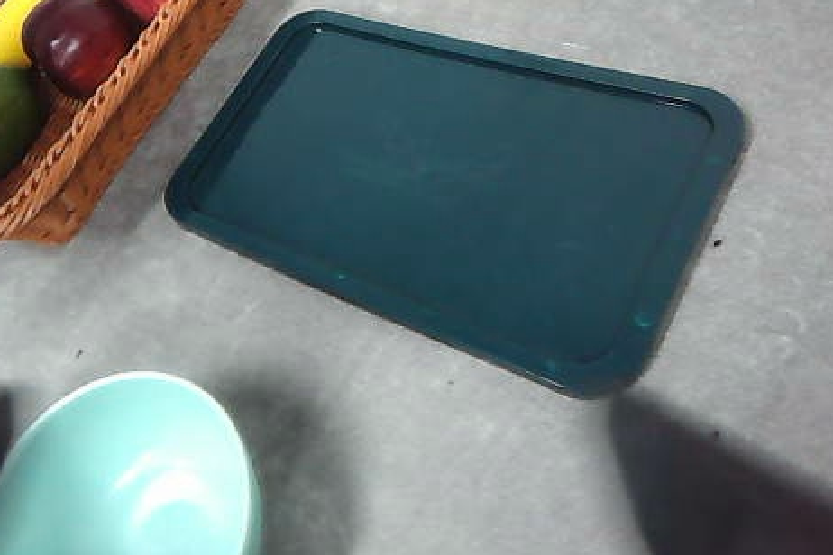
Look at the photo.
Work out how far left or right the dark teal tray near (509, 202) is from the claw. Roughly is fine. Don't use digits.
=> Ten centimetres to the right
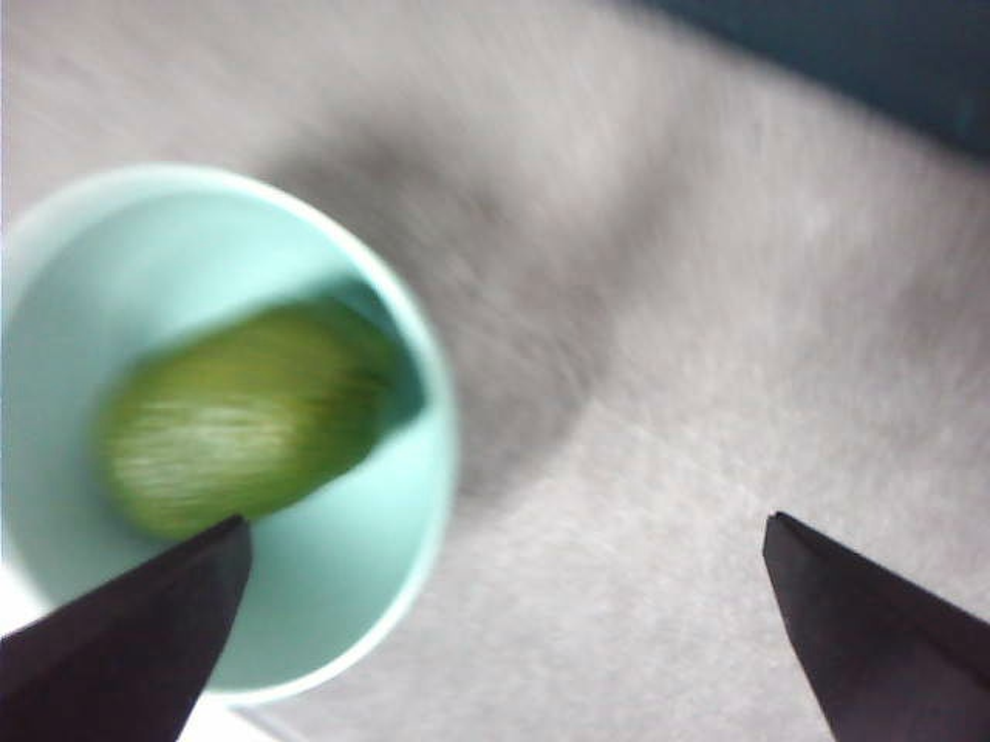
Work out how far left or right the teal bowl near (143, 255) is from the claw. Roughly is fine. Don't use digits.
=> Nine centimetres to the left
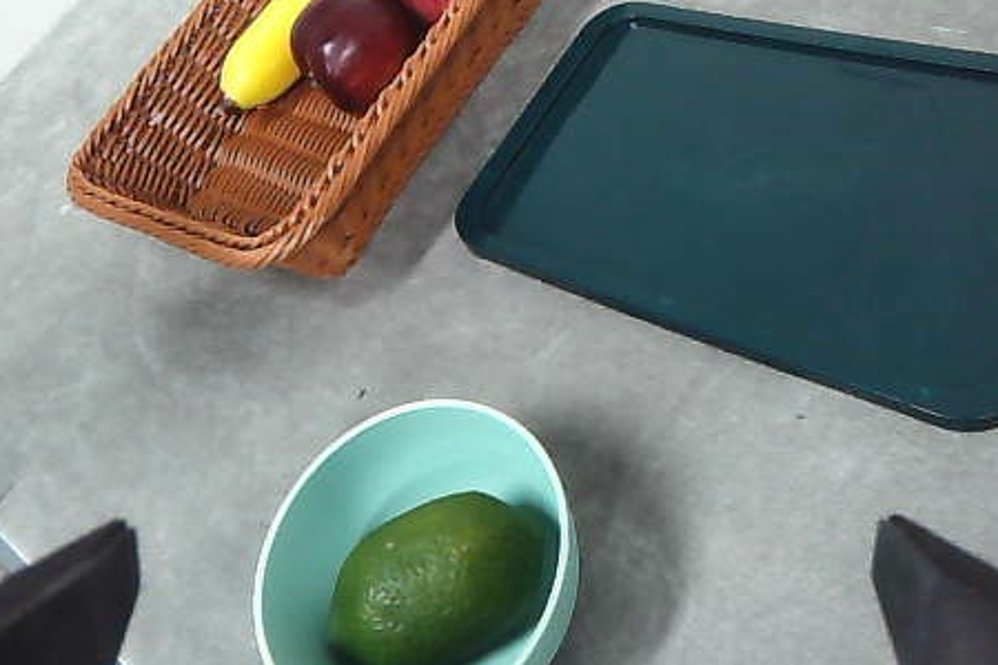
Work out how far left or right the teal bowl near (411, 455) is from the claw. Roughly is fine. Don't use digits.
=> Four centimetres to the left
